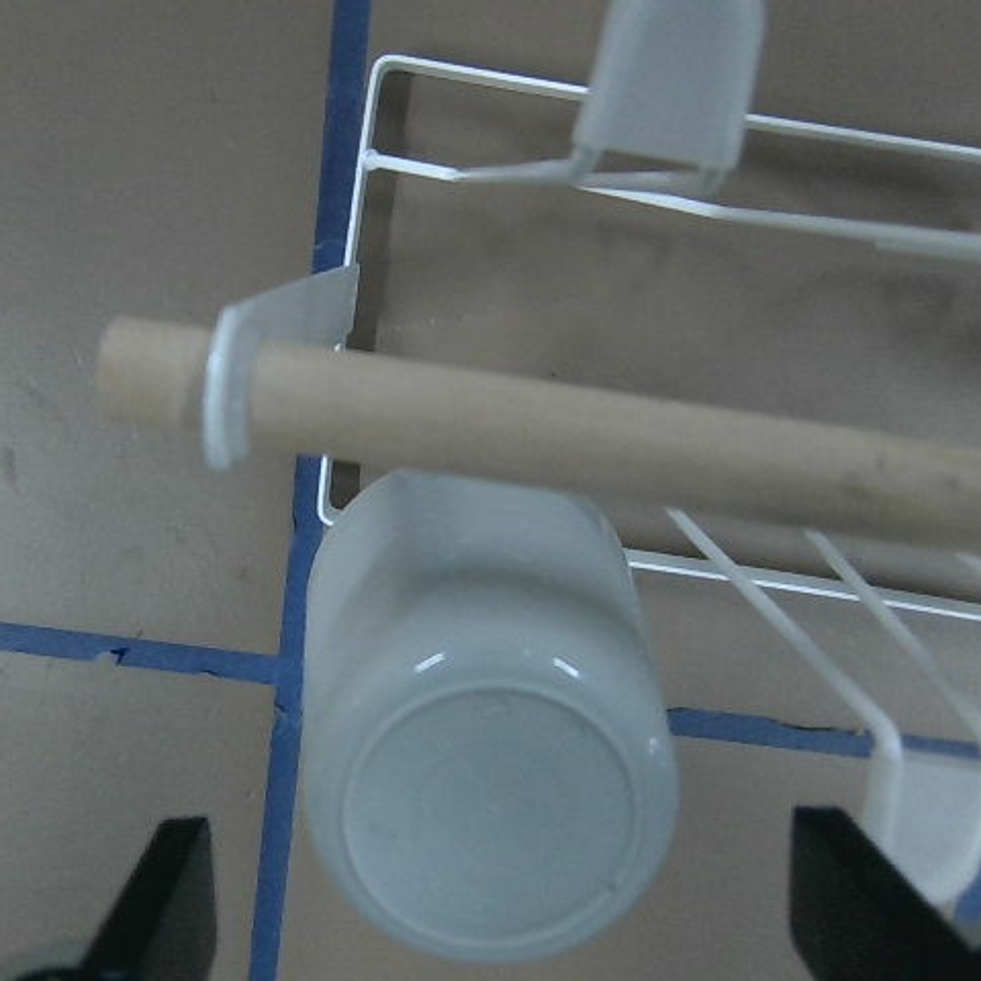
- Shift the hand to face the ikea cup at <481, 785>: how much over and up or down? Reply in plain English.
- To aim the arm at the ikea cup at <481, 785>, jog it 0.4 centimeters to the left and 1.7 centimeters up.
